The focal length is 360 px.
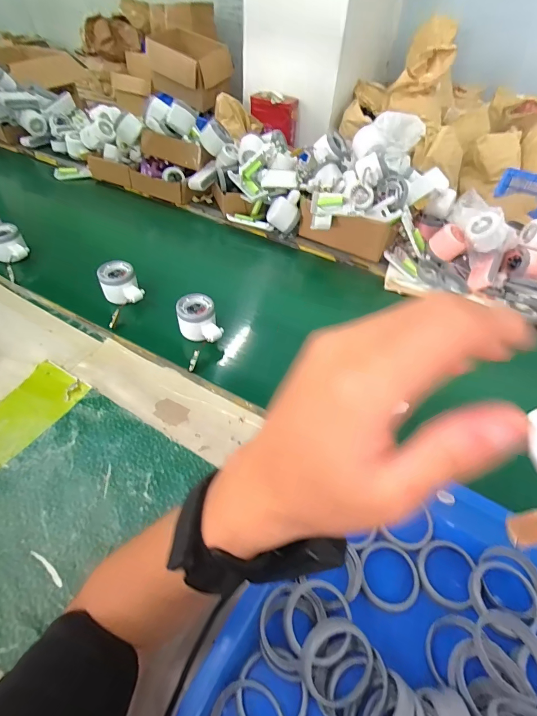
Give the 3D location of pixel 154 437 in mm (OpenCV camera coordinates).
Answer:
(-141, 98, 449)

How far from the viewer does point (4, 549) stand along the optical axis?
0.361m

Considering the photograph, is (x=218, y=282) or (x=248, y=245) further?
(x=218, y=282)

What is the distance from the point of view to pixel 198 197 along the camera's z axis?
2.892ft

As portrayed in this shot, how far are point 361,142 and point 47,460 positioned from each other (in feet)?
2.543

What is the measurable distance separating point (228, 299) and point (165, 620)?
102.9 centimetres

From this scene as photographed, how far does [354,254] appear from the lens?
747 mm

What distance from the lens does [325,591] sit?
1.103 feet

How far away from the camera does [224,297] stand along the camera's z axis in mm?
1222

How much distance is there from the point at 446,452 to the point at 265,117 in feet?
9.293

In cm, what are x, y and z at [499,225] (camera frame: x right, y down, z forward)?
(40.7, -23.4, 63.9)

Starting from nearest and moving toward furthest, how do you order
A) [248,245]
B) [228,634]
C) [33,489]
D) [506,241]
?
1. [228,634]
2. [33,489]
3. [506,241]
4. [248,245]

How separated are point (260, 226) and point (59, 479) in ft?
1.993

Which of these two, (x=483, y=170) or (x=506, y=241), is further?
(x=483, y=170)

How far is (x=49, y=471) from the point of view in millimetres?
416

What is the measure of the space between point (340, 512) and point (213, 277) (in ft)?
3.767

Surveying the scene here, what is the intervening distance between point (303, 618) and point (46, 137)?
4.122 ft

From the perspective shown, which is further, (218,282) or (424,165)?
(424,165)

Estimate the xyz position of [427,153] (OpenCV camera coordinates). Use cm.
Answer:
(97.3, -125.2, 221.3)

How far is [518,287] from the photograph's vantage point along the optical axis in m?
0.681

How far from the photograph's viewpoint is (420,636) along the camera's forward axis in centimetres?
32.3

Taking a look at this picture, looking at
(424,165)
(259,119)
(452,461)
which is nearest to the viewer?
(452,461)

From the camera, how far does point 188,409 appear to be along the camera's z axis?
476mm
